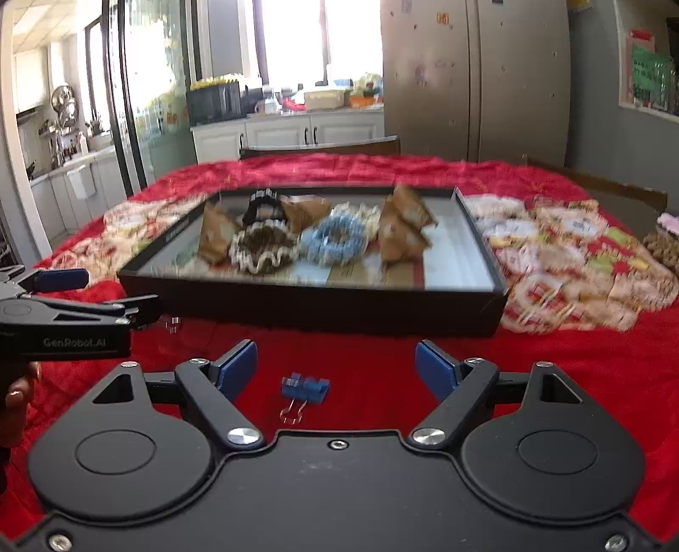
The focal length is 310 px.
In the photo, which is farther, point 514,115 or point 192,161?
point 192,161

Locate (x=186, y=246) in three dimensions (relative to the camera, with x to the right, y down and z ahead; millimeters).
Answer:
(-177, -24, 340)

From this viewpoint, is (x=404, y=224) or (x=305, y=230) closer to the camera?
(x=404, y=224)

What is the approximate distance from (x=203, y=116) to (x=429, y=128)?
5.057ft

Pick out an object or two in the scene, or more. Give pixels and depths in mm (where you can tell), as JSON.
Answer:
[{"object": "light blue scrunchie", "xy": [335, 239]}, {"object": "blue binder clip", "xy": [305, 388], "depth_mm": 178}, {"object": "red tablecloth", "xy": [608, 371]}, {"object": "brown-and-white scrunchie", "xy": [261, 251]}, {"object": "shallow black tray", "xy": [322, 310], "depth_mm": 214}]

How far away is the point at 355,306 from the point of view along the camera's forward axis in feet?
0.678

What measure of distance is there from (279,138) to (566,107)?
1638mm

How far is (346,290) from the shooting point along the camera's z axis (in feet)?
0.660

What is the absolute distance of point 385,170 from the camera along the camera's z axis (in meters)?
0.561

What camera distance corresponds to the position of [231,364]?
9.9 centimetres

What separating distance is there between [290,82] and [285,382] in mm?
2392

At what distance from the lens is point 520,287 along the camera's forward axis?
0.814 feet

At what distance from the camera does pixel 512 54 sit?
1007 mm

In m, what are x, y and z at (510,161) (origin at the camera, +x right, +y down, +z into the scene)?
(0.805, -0.491, 1.259)

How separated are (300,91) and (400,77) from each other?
1.054m

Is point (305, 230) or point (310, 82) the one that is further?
point (310, 82)

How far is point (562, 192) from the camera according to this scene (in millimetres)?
446

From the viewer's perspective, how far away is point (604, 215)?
0.356 m
